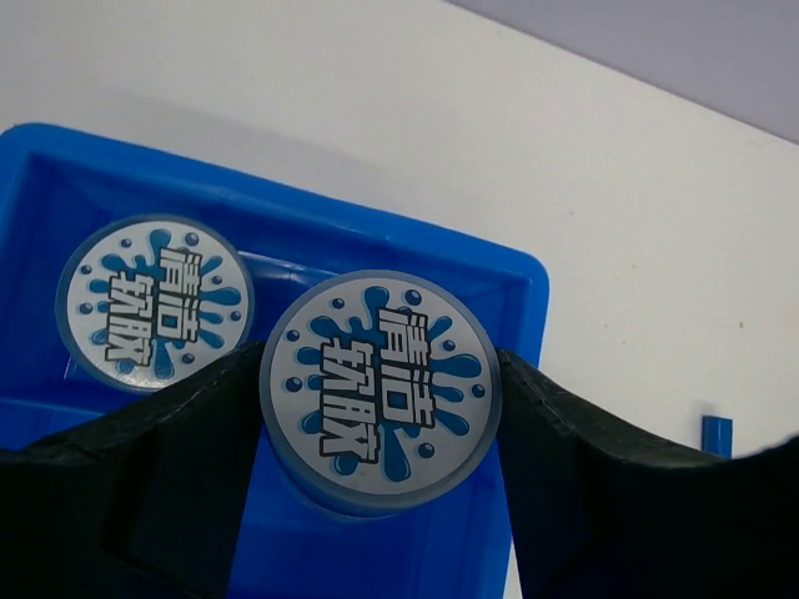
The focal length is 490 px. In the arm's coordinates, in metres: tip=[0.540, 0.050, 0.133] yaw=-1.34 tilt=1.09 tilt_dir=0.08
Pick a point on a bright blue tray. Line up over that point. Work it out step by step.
Bright blue tray: at (68, 181)
Where the gripper would land: (379, 358)
Offset right in the picture ≈ -0.105 m
Offset up in the picture ≈ 0.062 m
Picture right, in the arm's axes = (cos(yaw), sin(yaw)) = (cos(-1.34), sin(-1.34)) = (0.229, -0.973)
Picture up, in the arm's axes = (-sin(yaw), cos(yaw)) = (0.973, 0.229)
Move = offset right × picture right + offset up × picture up = -0.105 × (0.229, -0.973) + 0.062 × (0.973, 0.229) = (0.036, 0.116) m
Goal = tip + move = (0.540, 0.050) + (0.036, 0.116) = (0.576, 0.166) m
Length of the move = √(0.036² + 0.116²) = 0.121 m
Lined up already (within 0.02 m)? 0.121 ≥ 0.02, so no
